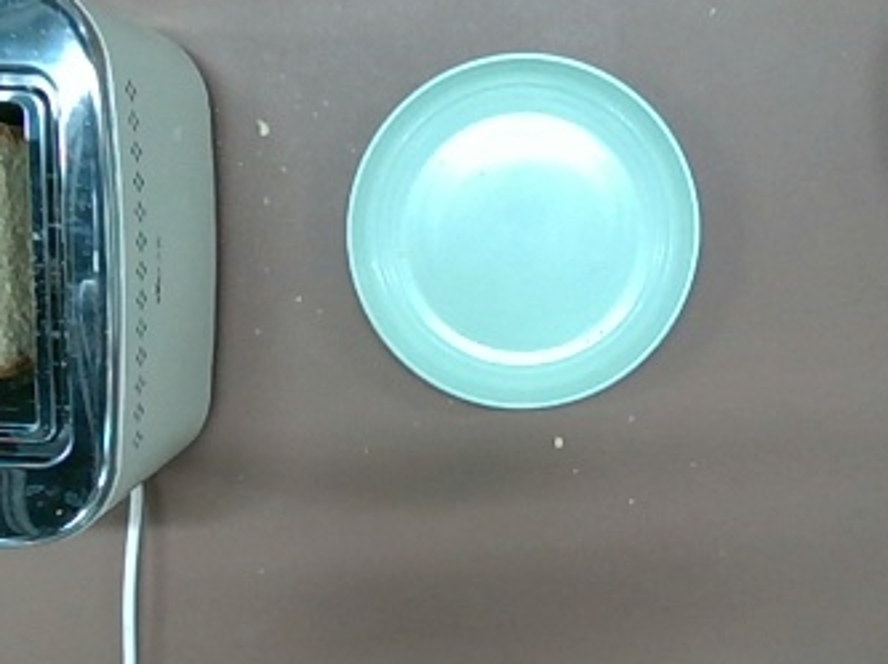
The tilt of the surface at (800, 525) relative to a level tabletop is 0 deg.
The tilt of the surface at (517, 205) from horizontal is 0 deg.
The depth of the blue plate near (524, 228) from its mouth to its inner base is 0.6 inches.
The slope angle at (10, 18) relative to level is 2 deg.
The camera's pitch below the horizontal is 82 deg.
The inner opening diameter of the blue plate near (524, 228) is 7.3 inches.
